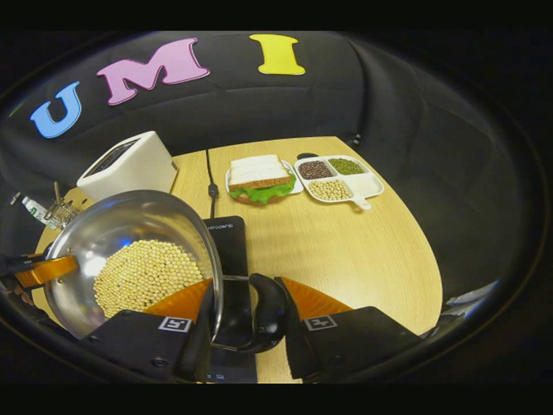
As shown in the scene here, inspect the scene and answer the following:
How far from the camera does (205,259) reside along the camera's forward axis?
0.158 meters

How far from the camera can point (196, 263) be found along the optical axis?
0.165 metres

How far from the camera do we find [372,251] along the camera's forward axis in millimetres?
219

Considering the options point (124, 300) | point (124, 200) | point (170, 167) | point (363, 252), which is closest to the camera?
point (124, 300)

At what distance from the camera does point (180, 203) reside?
15.0 cm

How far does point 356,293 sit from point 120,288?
11.90 inches

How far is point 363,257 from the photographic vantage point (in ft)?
0.694

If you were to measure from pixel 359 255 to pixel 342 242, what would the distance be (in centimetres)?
3.4

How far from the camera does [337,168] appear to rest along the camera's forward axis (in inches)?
13.19

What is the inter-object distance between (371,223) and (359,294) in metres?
0.130

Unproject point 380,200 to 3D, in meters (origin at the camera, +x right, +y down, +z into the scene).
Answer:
(0.206, -0.020, 0.289)

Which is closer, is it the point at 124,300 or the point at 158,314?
the point at 158,314

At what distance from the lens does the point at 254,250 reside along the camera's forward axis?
22.5cm

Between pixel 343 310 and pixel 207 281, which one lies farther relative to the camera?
pixel 207 281

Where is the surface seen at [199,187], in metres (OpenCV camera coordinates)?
(-0.151, -0.048, 0.323)

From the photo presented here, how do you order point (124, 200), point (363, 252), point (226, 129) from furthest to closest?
point (226, 129), point (363, 252), point (124, 200)

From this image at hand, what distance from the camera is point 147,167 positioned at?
0.793 feet

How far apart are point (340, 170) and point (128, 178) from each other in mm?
385

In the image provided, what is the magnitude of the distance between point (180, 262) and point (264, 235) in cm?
12.0

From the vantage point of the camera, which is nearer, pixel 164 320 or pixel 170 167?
pixel 164 320

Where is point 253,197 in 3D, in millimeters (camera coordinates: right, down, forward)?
(-35, -18, 273)

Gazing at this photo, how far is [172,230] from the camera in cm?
17.6

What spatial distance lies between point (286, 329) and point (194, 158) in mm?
462
